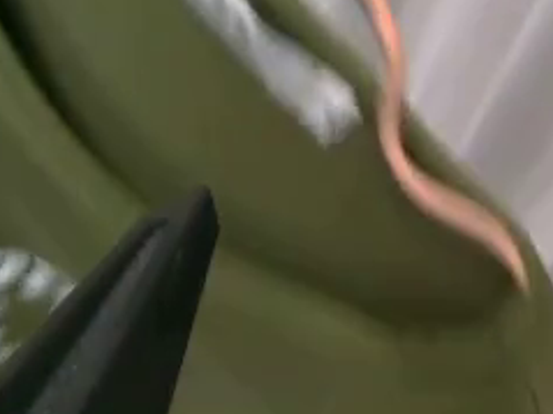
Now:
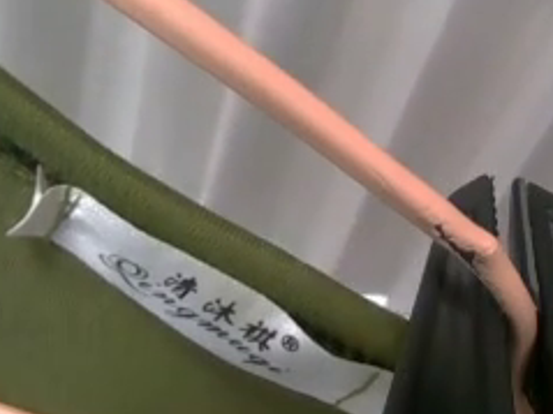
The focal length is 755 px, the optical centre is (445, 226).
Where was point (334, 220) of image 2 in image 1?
out of view
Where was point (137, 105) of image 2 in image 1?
[414, 66]
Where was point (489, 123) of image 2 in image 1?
out of view
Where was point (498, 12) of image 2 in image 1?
out of view
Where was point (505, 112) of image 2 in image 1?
out of view
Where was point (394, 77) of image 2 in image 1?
out of view
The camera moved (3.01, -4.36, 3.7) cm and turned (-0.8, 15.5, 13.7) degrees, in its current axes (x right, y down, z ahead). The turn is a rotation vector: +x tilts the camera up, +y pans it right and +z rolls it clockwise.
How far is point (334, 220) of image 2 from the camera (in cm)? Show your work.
In image 1: out of view, so can't triangulate
Depth ≈ 131.4 cm
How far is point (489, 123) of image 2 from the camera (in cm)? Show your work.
In image 1: out of view, so can't triangulate
Depth ≈ 110.5 cm
